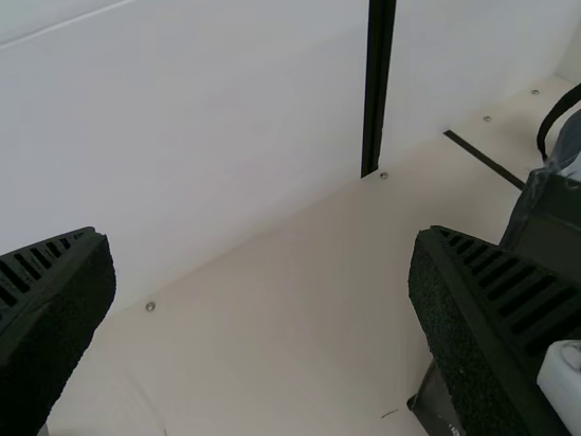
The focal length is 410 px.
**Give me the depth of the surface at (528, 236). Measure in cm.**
Roughly 21.8 cm.

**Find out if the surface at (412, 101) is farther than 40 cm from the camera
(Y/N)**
Y

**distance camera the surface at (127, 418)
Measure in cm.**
Around 52.9 cm.

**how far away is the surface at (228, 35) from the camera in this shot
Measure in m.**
Somewhere near 0.420 m.

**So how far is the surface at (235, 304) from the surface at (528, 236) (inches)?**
Roughly 18.1 in.

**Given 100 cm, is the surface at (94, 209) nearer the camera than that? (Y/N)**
Y

